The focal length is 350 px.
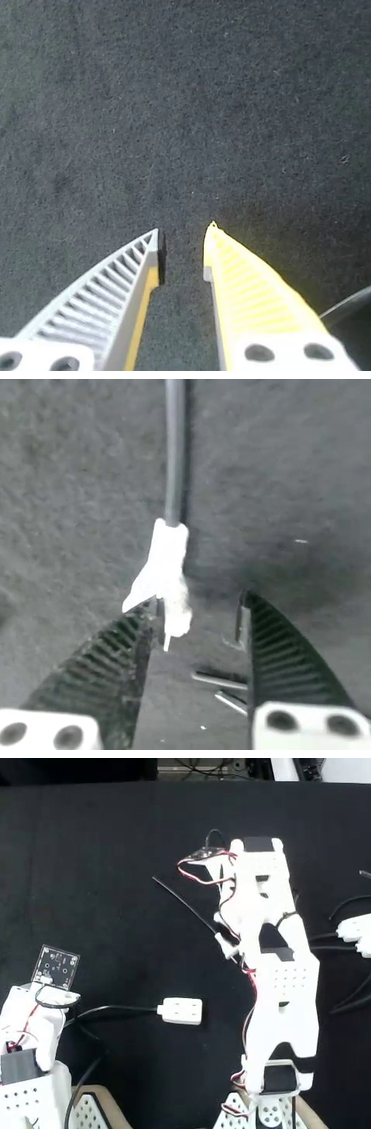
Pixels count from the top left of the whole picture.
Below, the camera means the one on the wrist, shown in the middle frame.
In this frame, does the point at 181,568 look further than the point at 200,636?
No

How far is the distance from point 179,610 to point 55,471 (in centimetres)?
6.2

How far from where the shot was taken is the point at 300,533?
0.109m

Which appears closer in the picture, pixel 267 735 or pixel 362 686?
pixel 267 735

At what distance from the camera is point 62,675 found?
91 mm

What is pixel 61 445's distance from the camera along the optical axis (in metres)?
0.105

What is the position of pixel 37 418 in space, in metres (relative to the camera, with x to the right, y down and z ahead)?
(-0.042, -0.042, 0.101)

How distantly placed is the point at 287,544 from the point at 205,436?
0.043 metres

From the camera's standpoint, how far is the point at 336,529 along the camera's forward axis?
0.106 metres

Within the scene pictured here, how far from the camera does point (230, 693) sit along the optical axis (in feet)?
0.551

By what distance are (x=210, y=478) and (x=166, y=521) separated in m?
0.020

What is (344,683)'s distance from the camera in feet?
0.485

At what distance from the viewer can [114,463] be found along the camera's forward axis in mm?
105

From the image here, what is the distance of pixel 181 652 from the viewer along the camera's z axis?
15.5 cm

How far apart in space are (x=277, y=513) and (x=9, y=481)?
0.286ft

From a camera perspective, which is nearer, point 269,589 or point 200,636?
point 269,589

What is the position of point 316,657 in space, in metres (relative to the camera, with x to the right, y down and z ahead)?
(0.036, 0.025, 0.096)
